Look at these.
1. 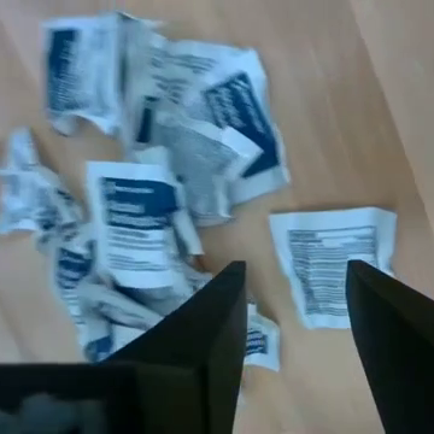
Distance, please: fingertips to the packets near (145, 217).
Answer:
about 6.9 cm
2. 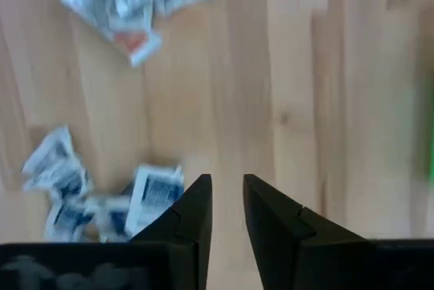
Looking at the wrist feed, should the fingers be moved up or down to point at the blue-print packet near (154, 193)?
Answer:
down
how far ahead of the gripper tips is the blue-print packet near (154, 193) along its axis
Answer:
about 6.3 cm
